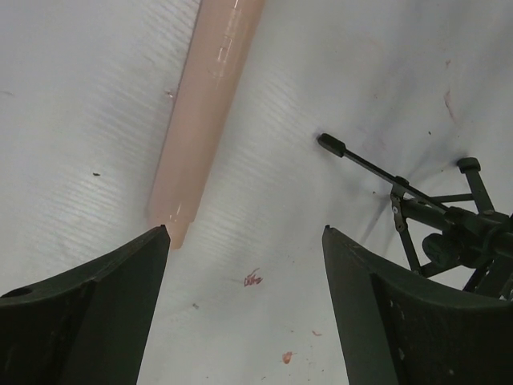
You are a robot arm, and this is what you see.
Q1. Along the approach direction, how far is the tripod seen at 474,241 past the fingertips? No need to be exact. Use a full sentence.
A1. Along where the gripper points, the separation between its tips and the tripod seen at 474,241 is 2 centimeters.

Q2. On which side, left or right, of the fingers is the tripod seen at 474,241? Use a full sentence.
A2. Relative to my fingers, the tripod seen at 474,241 is on my right.

